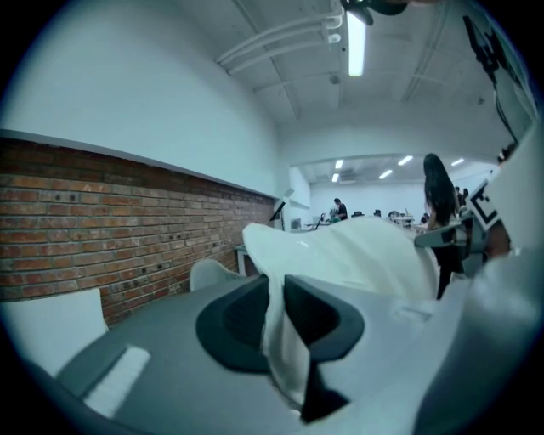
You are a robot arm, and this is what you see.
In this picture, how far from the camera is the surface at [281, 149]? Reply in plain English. Relative to the camera, the surface at [281, 149] sits at a depth of 2.55 m.
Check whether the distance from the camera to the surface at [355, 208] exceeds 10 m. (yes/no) No
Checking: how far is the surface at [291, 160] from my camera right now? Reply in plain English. The camera is separated from the surface at [291, 160] by 2.47 m.
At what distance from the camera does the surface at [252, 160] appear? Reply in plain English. The distance from the camera to the surface at [252, 160] is 1.54 m.
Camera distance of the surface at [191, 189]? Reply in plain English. The surface at [191, 189] is at a depth of 0.91 m.
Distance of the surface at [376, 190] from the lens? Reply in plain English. From the lens, the surface at [376, 190] is about 4.23 m away.
